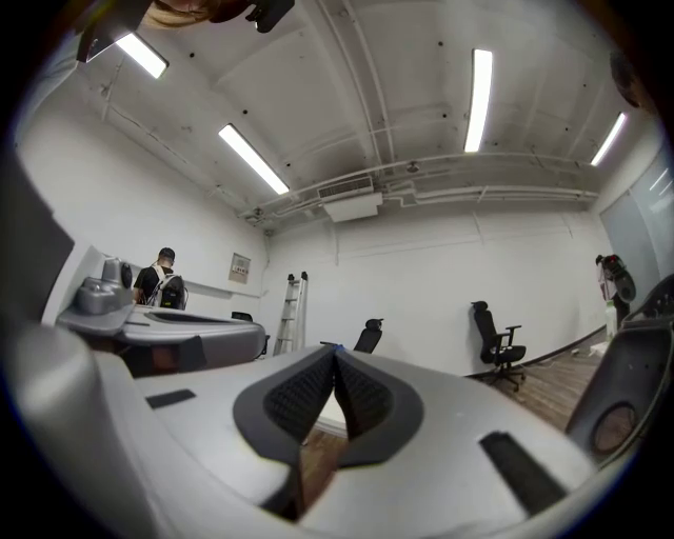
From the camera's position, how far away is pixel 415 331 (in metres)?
2.209

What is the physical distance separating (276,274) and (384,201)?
280.1cm

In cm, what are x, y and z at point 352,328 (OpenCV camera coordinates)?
(29.1, 105.3, 258.6)

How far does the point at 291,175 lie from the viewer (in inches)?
104.98

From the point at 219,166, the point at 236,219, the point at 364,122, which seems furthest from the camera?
the point at 236,219

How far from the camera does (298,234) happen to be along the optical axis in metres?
3.653

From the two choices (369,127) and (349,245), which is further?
(349,245)

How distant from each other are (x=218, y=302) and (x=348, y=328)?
242.0cm

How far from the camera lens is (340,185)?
2.368m

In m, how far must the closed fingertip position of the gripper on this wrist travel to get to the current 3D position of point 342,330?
2.738

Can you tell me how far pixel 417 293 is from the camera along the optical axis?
237.3cm

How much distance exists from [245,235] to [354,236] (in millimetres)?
2381

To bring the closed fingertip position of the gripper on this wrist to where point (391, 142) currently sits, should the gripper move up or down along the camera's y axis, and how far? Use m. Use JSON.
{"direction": "up", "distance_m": 1.919}

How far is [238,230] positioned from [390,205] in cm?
323.2

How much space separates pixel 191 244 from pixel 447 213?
456.5cm

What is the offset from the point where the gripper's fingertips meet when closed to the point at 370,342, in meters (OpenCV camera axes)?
(0.423, 0.844, 1.647)

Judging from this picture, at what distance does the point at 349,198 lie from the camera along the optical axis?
252.5 cm

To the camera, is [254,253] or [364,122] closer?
[364,122]

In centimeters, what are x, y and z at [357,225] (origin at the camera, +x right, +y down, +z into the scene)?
(45.8, -85.3, 316.2)

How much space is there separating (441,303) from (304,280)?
97.21 inches

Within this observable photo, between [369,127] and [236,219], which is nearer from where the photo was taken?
[369,127]

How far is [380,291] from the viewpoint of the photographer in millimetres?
2608

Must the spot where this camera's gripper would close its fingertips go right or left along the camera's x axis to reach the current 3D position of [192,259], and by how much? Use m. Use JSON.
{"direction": "left", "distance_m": 2.350}

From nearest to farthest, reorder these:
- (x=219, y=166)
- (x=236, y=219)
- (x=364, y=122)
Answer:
(x=364, y=122), (x=219, y=166), (x=236, y=219)

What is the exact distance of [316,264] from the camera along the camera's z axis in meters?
3.226

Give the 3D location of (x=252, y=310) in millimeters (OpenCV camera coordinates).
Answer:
(-1823, 940, 3189)

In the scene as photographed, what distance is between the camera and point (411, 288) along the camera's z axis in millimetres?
2429
